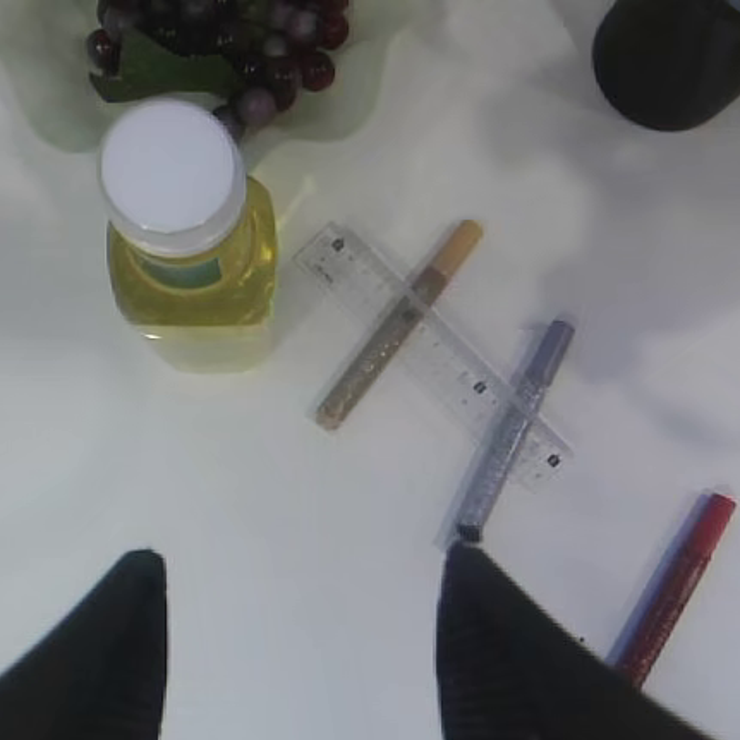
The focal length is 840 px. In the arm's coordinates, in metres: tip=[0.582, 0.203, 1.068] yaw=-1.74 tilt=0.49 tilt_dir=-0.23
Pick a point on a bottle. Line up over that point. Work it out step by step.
Bottle: at (191, 222)
Going straight down, the gripper lands at: (276, 519)
Error right in the image ≈ -0.027 m
Error up in the image ≈ 0.088 m
Image right, in the arm's axes = (cos(yaw), sin(yaw)) = (cos(-1.74), sin(-1.74)) = (-0.168, -0.986)
Image up, in the arm's axes = (-sin(yaw), cos(yaw)) = (0.986, -0.168)
Move = error right × image right + error up × image up = -0.027 × (-0.168, -0.986) + 0.088 × (0.986, -0.168) = (0.091, 0.012) m
Goal = tip + move = (0.582, 0.203) + (0.091, 0.012) = (0.673, 0.215) m
Distance to move = √(0.091² + 0.012²) = 0.092 m
Lined up already (within 0.02 m)? 0.092 ≥ 0.02, so no
